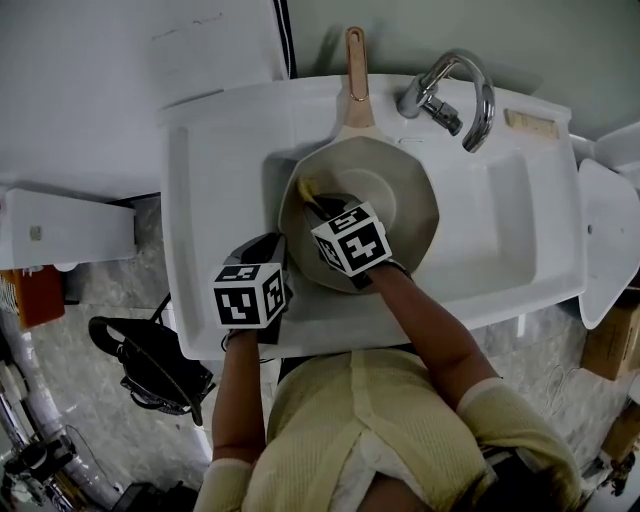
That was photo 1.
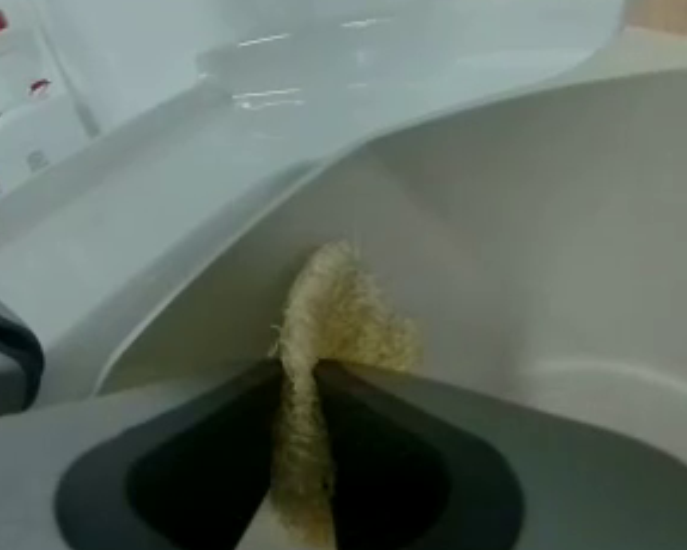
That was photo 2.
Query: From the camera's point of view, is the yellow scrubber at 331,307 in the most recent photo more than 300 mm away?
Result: no
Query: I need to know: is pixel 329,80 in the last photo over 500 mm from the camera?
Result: no
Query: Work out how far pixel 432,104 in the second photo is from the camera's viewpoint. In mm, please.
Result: The distance from the camera to pixel 432,104 in the second photo comes out to 186 mm.
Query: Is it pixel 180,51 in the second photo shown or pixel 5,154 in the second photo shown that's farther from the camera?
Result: In terms of distance to the camera, between pixel 180,51 in the second photo shown and pixel 5,154 in the second photo shown the larger belongs to pixel 5,154 in the second photo shown.
